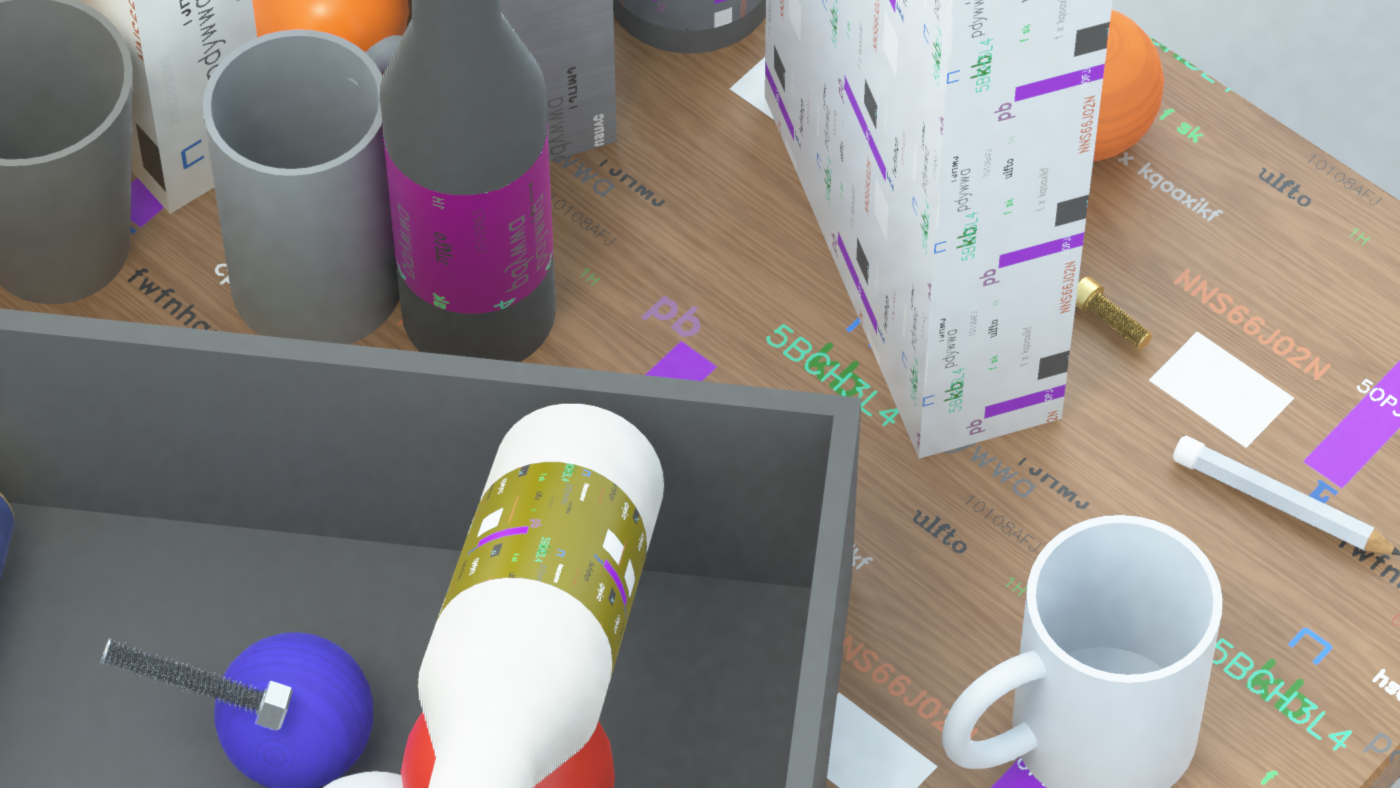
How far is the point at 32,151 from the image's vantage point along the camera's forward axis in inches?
67.73

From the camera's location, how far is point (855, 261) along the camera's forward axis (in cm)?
168.4

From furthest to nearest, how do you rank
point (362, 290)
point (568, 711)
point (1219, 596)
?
point (362, 290) > point (1219, 596) > point (568, 711)

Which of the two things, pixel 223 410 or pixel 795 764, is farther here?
pixel 223 410

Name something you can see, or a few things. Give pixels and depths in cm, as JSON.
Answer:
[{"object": "mug", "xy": [314, 218], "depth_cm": 162.7}, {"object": "pencil", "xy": [1281, 496], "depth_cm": 164.9}]

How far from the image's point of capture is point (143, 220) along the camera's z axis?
1.733m

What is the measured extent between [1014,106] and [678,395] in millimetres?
157

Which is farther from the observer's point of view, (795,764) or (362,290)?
(362,290)

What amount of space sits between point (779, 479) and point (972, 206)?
122 millimetres

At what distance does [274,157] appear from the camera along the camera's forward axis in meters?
1.697

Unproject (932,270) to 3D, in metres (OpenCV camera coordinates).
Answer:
(0.083, -0.044, 1.567)

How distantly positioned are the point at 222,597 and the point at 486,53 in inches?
9.20

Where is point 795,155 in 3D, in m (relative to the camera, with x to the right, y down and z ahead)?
(0.038, -0.094, 1.738)

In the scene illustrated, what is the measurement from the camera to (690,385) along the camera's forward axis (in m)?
1.544

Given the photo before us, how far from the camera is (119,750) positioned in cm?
159.7

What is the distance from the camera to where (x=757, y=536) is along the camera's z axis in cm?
161.0

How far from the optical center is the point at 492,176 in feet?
5.219

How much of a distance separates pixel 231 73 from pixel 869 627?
0.314 meters
